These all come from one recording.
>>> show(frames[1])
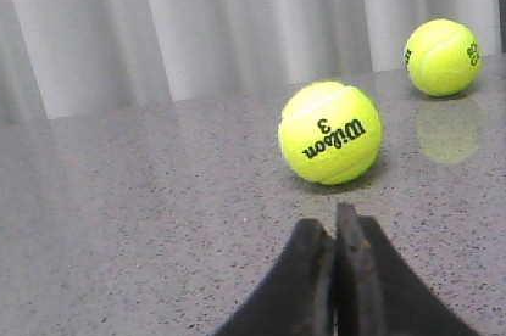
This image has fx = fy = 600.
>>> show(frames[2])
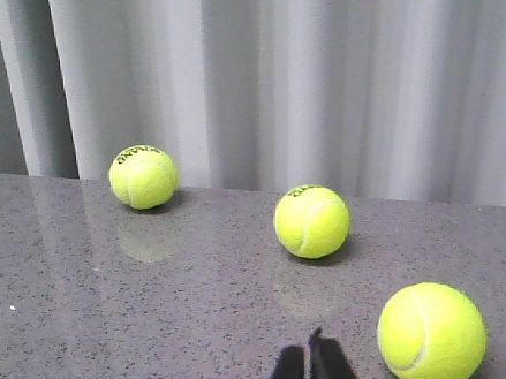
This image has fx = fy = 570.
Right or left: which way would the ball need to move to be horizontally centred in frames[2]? left
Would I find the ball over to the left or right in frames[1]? right
